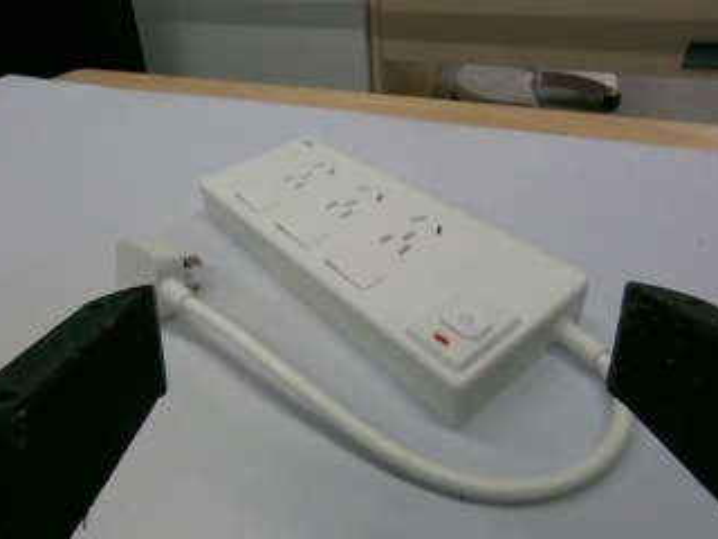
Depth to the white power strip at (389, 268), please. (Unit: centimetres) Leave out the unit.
22.5
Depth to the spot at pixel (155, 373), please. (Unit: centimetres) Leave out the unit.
8.8
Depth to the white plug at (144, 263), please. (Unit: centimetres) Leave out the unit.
22.7
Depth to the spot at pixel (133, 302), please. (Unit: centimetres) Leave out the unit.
8.2
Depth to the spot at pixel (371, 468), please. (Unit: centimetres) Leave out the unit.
17.7
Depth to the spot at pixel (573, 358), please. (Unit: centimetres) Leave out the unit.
21.1
